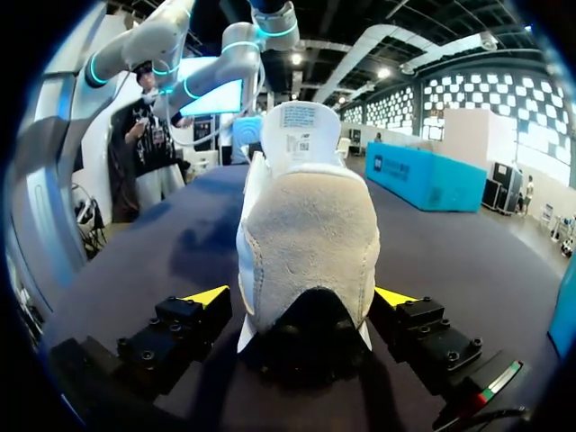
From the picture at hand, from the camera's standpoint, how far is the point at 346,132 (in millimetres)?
6449

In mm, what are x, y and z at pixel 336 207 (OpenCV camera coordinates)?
(15, -6, 78)

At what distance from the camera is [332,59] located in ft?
14.616

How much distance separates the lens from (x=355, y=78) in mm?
5532

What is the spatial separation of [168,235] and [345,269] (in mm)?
282

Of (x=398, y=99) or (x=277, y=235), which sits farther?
(x=398, y=99)

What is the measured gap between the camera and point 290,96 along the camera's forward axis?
6.626m

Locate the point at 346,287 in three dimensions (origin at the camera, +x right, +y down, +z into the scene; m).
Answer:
(0.020, 0.029, 0.078)

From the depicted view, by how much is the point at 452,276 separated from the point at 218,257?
29.6 cm

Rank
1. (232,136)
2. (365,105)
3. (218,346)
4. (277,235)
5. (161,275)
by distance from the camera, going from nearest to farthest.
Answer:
1. (277,235)
2. (218,346)
3. (161,275)
4. (232,136)
5. (365,105)

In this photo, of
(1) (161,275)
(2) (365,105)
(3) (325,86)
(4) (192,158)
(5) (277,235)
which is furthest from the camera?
(2) (365,105)

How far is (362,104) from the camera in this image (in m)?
6.647

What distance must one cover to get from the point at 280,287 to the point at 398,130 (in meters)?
7.549

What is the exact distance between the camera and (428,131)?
4653mm

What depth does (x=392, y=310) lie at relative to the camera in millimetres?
79

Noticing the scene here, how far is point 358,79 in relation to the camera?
5.553 m

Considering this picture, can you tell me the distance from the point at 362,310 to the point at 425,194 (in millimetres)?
408

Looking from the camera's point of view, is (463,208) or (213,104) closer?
(463,208)

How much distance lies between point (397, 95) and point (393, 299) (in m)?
7.938

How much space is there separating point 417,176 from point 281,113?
15.40 inches

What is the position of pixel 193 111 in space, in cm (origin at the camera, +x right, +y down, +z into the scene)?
(-102.5, -105.1, 136.8)

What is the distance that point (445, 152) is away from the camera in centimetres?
420.9
